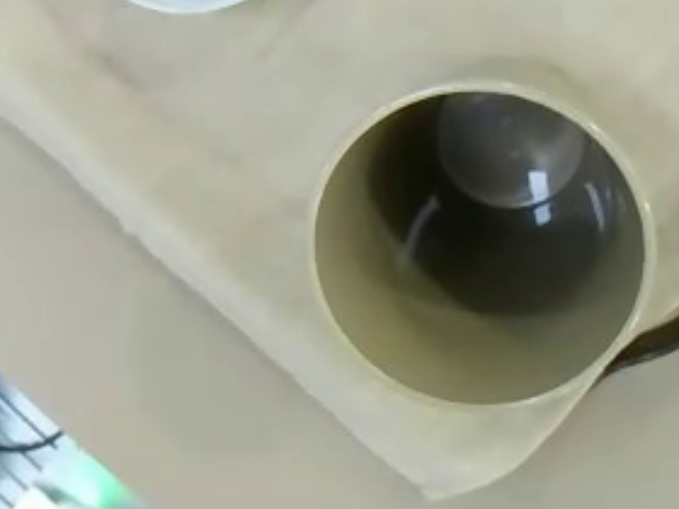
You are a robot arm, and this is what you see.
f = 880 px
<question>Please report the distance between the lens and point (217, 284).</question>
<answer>~16.6 inches</answer>
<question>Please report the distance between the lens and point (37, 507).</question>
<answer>~26.8 inches</answer>
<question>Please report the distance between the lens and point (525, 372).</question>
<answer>~9.5 inches</answer>
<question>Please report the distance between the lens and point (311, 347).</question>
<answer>~16.5 inches</answer>
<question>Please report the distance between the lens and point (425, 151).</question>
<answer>~13.9 inches</answer>
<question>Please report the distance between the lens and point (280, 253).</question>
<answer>~15.9 inches</answer>
